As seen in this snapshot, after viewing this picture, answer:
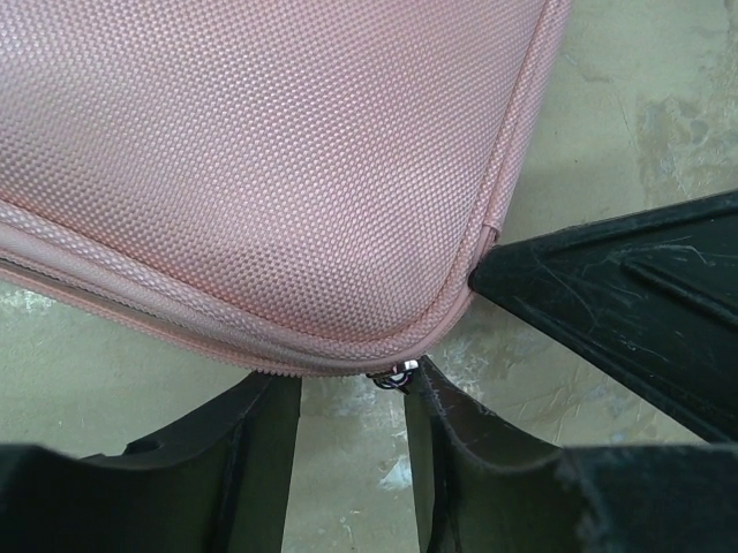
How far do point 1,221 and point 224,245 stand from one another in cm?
4.1

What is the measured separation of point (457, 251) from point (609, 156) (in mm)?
172

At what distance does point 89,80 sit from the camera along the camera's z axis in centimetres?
9.6

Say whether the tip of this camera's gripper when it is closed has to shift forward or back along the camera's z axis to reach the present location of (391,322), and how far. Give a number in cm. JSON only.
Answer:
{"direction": "back", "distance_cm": 3.8}

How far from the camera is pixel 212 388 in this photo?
0.187 meters

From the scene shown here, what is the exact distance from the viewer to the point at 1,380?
171mm

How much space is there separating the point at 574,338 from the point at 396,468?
4.82 inches

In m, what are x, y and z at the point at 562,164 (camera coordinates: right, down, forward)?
(0.097, -0.061, 0.234)

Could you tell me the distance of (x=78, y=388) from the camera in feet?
0.578

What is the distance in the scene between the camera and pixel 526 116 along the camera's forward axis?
0.127m

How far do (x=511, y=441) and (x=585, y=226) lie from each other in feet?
0.194

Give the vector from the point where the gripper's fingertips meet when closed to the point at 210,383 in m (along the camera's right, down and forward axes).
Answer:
(-0.061, 0.019, 0.039)

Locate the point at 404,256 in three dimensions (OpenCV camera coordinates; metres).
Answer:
(0.007, -0.006, 0.110)

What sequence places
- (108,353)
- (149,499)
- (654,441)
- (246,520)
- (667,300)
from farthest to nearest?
1. (654,441)
2. (108,353)
3. (667,300)
4. (246,520)
5. (149,499)

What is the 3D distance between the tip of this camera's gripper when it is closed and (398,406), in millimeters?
68

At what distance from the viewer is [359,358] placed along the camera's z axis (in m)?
0.109

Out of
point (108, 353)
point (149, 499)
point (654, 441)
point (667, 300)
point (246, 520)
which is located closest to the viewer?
point (149, 499)

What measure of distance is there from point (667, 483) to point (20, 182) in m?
0.112

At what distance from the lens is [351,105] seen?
0.342ft

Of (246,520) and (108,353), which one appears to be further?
(108,353)

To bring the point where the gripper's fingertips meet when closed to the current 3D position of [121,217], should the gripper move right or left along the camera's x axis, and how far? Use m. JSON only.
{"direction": "left", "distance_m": 0.045}

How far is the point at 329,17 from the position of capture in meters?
0.103

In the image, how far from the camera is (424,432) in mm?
80

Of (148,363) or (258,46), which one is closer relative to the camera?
(258,46)

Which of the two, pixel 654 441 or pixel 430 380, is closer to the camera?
pixel 430 380

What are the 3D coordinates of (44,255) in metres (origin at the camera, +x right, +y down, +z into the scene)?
(-0.066, -0.005, 0.088)

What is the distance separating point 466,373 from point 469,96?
0.136 meters
